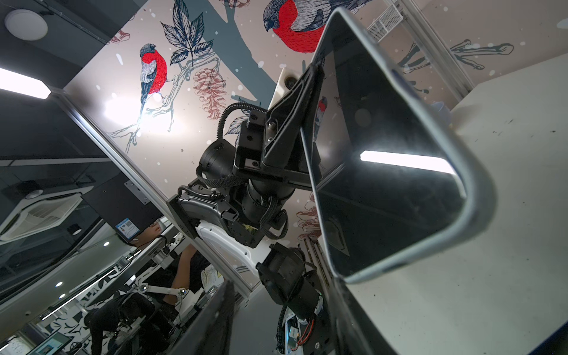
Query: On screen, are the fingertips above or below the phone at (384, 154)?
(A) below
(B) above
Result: (A)
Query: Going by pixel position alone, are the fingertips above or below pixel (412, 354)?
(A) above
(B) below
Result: (A)
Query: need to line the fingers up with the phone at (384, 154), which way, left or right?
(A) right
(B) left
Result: (A)
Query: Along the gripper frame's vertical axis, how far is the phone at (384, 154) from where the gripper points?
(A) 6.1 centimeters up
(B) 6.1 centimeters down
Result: (A)
